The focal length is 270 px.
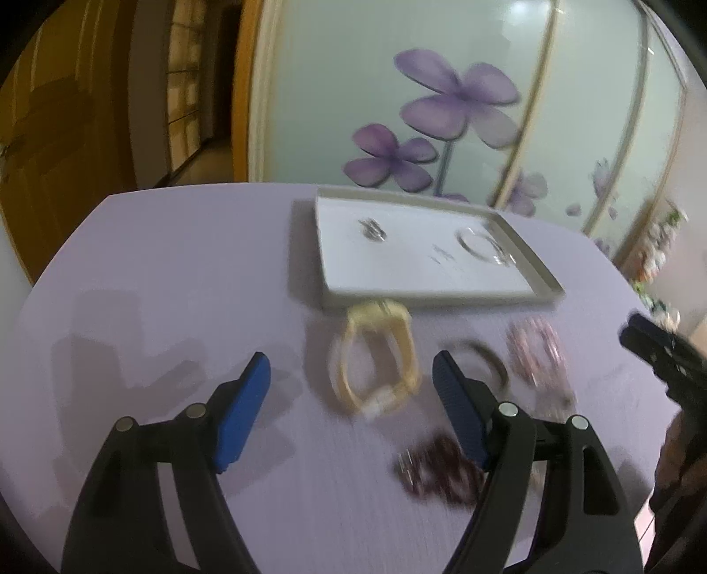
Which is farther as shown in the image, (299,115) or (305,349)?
(299,115)

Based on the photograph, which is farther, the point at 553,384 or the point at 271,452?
the point at 553,384

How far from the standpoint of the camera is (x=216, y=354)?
6.88 inches

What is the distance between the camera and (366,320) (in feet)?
0.617

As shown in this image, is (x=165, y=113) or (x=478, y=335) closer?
(x=478, y=335)

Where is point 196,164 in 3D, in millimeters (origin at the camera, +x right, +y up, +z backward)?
(-1718, 1369, -2397)

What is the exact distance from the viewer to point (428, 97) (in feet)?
1.915

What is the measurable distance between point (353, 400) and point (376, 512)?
0.241ft

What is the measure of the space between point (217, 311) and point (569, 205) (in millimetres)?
1439

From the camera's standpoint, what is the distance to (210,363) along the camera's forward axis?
169 millimetres

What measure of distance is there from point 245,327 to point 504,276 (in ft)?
0.987

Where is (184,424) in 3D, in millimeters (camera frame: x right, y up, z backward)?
(-51, -41, -63)

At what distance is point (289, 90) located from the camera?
0.529 m

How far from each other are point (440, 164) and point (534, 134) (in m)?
0.419

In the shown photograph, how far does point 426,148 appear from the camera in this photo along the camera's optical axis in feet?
2.288

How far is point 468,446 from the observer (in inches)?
2.83

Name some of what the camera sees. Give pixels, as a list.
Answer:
- dark bead bracelet [435, 468]

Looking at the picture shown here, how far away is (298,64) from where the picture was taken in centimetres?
48.1
